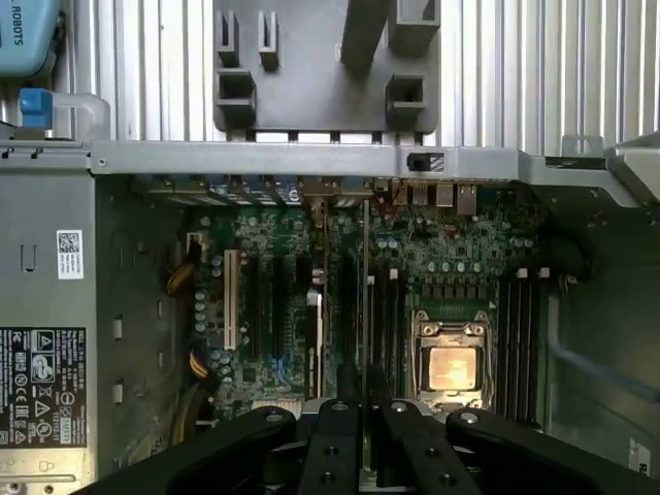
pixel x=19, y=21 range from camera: 328 millimeters.
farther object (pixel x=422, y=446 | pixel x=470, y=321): Pixel x=470, y=321.
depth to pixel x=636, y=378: 271 millimeters.
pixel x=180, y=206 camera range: 340 millimeters.
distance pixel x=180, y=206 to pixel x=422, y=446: 303 millimeters.
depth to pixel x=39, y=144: 206 millimeters.
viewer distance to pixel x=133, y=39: 367 millimeters.
